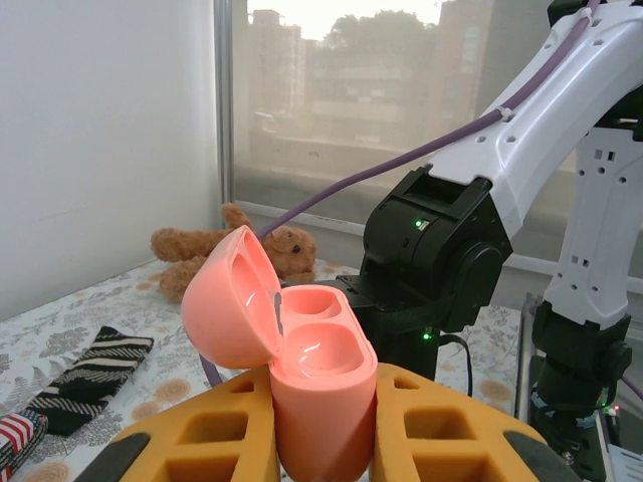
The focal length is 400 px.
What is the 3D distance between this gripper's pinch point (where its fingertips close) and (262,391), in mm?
20

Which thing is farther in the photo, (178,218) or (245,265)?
(178,218)

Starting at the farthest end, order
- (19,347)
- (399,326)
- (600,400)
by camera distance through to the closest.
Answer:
(19,347) > (600,400) > (399,326)

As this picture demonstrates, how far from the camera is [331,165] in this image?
95.1 cm

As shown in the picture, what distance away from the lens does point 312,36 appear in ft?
2.854

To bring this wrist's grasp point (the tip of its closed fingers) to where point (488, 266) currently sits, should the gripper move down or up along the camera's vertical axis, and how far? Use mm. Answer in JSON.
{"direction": "up", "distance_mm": 20}

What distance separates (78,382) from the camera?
1.519ft

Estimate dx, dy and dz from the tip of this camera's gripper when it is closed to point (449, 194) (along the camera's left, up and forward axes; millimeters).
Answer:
(-83, 65, 161)

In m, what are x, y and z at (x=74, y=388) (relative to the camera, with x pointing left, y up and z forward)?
(0.284, -0.172, 0.458)

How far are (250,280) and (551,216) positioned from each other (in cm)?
82.9

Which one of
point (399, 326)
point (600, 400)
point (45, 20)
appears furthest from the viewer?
point (45, 20)

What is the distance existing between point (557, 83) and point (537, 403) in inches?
15.04

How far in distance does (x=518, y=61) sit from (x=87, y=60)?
0.775 metres

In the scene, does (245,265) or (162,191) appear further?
(162,191)

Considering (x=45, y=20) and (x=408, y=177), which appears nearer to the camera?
(x=408, y=177)

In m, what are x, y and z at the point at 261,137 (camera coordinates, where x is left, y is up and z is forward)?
(0.142, 0.266, 1.010)

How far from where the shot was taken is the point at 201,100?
37.14 inches

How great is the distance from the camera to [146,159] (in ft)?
2.755

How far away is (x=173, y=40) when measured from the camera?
2.743ft

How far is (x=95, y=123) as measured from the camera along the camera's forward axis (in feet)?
2.388

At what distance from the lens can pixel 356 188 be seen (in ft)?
3.074

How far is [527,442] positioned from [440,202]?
0.206 m

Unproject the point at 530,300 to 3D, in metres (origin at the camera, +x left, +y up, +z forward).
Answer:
(-0.411, -0.115, 0.755)

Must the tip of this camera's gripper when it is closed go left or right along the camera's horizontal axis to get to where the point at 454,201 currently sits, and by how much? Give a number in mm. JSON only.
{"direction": "right", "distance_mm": 84}

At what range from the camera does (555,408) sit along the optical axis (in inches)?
17.80

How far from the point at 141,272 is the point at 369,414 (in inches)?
31.34

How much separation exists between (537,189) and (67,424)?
0.499 m
